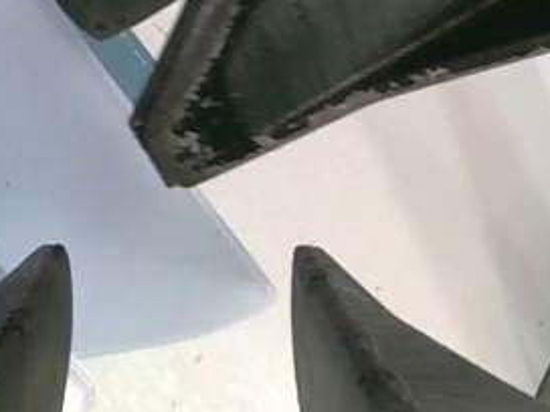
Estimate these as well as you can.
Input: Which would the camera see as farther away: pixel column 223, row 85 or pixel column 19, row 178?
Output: pixel column 19, row 178
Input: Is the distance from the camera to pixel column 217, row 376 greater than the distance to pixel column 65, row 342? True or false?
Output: true
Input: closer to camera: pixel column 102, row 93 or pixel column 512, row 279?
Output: pixel column 102, row 93
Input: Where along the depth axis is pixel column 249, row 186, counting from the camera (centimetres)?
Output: 25.2 centimeters
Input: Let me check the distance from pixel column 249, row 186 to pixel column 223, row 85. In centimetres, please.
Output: 14.9 centimeters
